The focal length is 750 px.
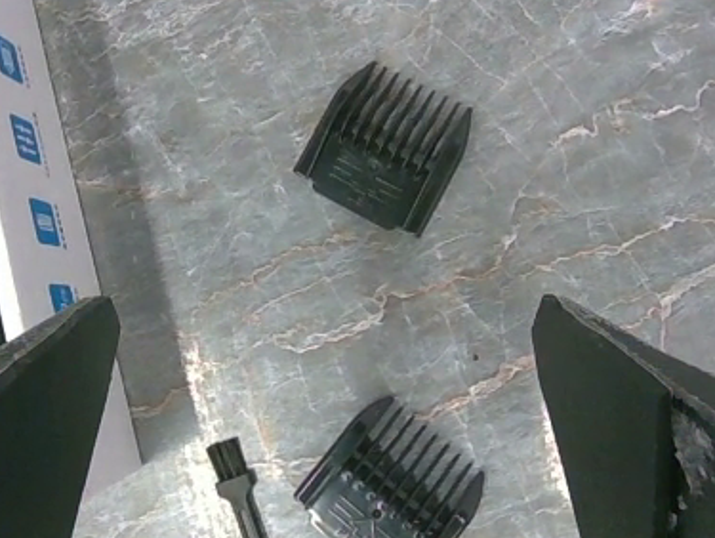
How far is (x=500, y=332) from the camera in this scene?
0.837 ft

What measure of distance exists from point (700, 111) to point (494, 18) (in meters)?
0.076

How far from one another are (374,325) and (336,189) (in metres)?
0.048

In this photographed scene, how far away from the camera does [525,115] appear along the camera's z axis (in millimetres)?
257

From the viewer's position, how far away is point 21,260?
219mm

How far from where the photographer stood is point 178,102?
0.271m

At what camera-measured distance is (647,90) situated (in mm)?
252

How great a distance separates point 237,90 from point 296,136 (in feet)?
0.093

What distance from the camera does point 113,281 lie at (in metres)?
0.271

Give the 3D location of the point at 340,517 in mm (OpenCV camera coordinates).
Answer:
(-6, 81, 251)

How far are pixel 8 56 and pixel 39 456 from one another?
7.14 inches

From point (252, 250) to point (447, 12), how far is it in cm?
11.0

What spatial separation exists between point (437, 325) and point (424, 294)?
0.44 inches

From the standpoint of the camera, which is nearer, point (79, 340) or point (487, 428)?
point (79, 340)

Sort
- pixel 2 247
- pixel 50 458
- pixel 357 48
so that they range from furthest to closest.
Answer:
pixel 357 48
pixel 2 247
pixel 50 458

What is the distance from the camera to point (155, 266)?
0.270 meters

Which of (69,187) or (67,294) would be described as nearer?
(67,294)

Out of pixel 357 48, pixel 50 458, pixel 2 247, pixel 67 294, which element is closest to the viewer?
pixel 50 458

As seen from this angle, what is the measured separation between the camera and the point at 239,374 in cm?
26.5

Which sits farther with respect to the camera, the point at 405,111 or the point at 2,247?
the point at 405,111

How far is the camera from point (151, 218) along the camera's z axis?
27.1cm

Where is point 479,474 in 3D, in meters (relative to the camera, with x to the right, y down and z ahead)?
(0.040, 0.067, 0.253)

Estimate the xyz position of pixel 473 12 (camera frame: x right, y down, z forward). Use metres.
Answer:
(0.041, -0.091, 0.260)
